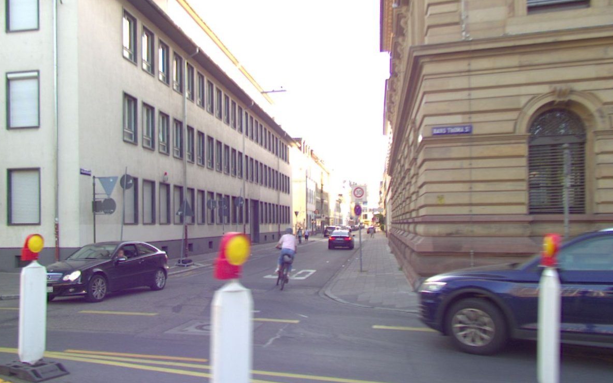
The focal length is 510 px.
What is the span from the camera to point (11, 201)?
17786 mm

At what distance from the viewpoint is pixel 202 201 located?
3104cm

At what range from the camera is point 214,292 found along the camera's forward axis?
40.8 feet

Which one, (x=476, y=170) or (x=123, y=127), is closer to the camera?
(x=476, y=170)

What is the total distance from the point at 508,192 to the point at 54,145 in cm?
1456

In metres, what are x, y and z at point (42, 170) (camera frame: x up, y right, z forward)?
(0.76, -9.56, 17.64)

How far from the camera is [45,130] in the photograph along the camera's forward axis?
58.1 feet

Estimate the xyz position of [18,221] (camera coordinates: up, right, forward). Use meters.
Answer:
(-1.04, -10.61, 17.77)

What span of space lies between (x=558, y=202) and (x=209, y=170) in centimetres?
2294

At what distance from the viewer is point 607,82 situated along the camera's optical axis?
12484 millimetres

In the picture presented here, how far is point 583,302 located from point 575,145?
27.3ft

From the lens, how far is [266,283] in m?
14.7

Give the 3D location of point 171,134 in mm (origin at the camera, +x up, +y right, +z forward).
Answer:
(2881, -7085, 26417)

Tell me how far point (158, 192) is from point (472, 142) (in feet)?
52.7

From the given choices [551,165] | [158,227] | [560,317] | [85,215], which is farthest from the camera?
[158,227]

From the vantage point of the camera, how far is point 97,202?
17.8 meters

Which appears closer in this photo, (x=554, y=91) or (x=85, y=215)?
(x=554, y=91)

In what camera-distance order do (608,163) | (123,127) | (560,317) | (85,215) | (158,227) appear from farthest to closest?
(158,227) > (123,127) > (85,215) > (608,163) > (560,317)

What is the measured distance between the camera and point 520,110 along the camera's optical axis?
12.7 metres

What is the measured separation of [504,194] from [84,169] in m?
13.7

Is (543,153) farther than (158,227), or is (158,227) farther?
(158,227)

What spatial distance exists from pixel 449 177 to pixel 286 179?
4840 centimetres

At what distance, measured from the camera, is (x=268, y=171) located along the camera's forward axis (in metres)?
51.2
